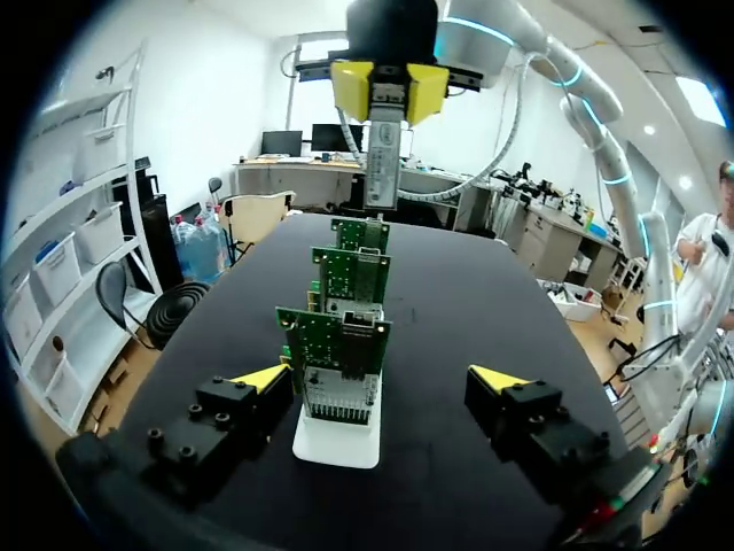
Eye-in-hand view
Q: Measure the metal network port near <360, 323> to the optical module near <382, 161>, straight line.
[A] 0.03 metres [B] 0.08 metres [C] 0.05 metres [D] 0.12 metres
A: B
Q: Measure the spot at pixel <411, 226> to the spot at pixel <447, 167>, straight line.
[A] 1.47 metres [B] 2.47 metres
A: B
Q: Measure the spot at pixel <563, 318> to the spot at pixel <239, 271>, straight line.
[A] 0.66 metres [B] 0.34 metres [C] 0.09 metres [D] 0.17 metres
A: A
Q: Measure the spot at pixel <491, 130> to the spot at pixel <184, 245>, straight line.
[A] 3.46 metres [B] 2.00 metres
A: A
